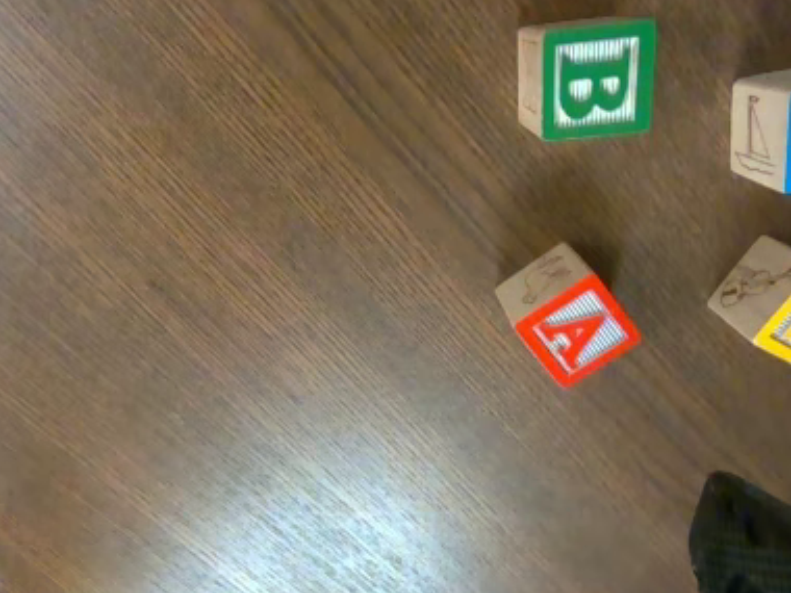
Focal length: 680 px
Find the true width of the green cube at x=588, y=59. I need it in millimeters. No need to be exact. -> Approximately 36 millimeters.
Depth to the green cube at x=588, y=59, please. I need it in millimeters. No need to be exact. -> Approximately 183 millimeters.
